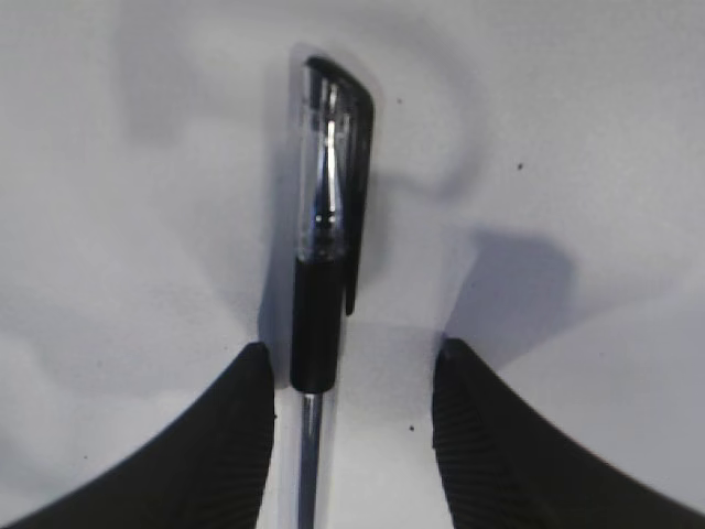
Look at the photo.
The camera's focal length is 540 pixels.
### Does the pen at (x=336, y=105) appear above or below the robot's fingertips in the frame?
above

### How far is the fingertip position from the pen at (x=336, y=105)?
around 5.6 cm

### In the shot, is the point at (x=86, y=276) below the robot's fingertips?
no

